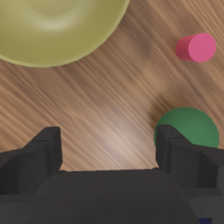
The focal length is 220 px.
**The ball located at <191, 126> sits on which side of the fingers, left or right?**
Right

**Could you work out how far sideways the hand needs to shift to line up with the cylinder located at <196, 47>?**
Right 8.1cm

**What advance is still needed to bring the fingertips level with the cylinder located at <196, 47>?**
About 6.9cm

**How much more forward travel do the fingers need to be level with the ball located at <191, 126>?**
About 5.4cm

